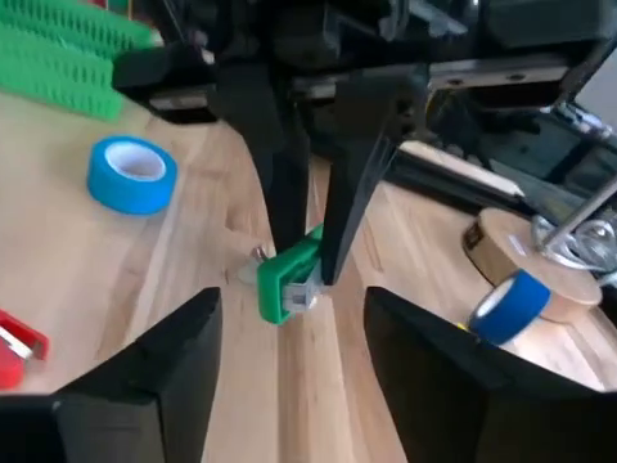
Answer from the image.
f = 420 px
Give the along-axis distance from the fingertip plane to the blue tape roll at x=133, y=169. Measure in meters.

0.209

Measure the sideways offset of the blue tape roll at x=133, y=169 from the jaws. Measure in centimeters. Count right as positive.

-10.6

